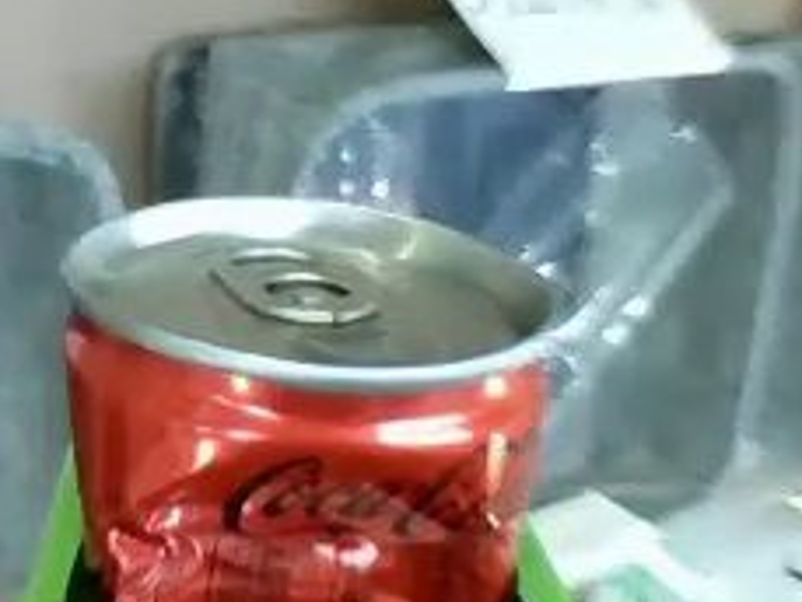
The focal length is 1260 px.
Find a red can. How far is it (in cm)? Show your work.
Location: (288, 551)
Endpoints: (92, 582), (513, 582)
Apparent size = 513 - 92 = 421 px
True size ≈ 4.3 cm
Distance from the camera = focal length · true size / apparent size = 1260 · 4.3 / 421 = 12.9 cm
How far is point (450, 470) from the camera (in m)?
0.116
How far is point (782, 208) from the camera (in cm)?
47.3
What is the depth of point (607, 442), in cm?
52.9
